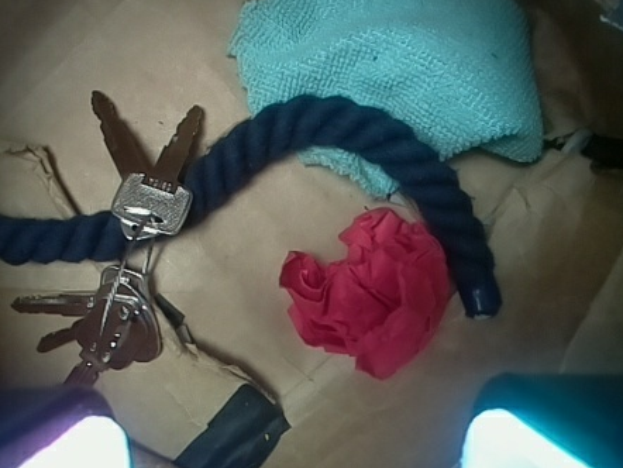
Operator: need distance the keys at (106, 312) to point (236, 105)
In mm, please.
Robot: about 91 mm
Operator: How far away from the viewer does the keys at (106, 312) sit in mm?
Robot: about 168 mm
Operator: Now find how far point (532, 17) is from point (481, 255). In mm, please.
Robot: about 82 mm
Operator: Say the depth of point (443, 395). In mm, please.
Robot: about 169 mm
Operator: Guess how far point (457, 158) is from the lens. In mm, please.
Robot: about 171 mm
